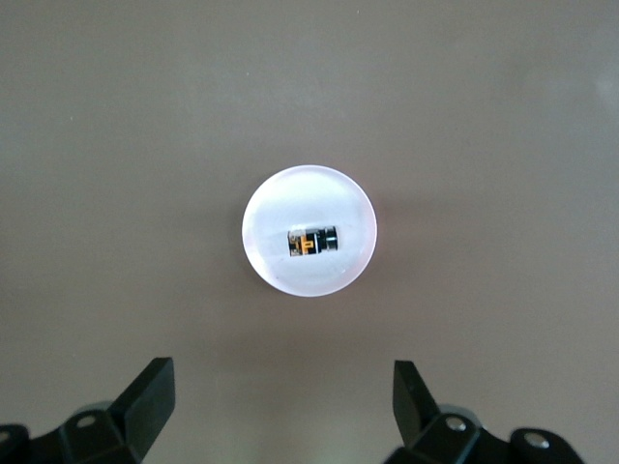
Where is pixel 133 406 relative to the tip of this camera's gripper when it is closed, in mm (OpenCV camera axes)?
(-45, -6, -48)

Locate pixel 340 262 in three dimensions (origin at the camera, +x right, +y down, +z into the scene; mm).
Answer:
(42, 42, 540)

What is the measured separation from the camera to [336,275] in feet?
1.780

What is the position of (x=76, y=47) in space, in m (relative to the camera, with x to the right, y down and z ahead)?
(-0.300, -0.238, 0.474)

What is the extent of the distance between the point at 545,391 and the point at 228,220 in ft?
1.862

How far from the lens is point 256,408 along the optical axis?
1.959ft

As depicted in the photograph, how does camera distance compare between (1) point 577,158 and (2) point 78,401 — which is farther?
(2) point 78,401

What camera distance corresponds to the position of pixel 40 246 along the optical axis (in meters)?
0.531

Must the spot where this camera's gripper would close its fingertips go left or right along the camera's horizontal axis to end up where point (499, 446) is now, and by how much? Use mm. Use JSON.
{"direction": "right", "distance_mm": 62}

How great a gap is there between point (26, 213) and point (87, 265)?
107 mm

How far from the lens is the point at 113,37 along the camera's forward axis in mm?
472

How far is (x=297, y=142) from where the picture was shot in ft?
1.661

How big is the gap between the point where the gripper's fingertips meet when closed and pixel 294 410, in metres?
0.490

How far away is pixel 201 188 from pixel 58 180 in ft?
0.646

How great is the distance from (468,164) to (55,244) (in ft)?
1.951

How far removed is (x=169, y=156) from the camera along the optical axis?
0.506 meters

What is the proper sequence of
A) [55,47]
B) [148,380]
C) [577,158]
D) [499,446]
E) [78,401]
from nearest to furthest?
1. [499,446]
2. [148,380]
3. [55,47]
4. [577,158]
5. [78,401]

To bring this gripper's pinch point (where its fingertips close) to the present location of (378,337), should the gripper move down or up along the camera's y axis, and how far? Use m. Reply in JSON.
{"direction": "down", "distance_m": 0.100}

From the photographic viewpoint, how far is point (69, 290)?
0.547 metres

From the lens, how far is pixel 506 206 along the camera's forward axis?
53.1 centimetres

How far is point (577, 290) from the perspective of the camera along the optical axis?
562mm

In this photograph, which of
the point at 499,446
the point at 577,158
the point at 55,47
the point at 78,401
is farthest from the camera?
the point at 78,401

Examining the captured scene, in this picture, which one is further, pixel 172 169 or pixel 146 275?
pixel 146 275

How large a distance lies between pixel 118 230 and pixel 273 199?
0.225 m

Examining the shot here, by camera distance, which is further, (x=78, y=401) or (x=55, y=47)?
(x=78, y=401)

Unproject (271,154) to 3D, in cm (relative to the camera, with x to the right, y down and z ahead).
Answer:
(-5.5, -10.8, 50.9)

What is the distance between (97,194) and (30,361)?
290 mm
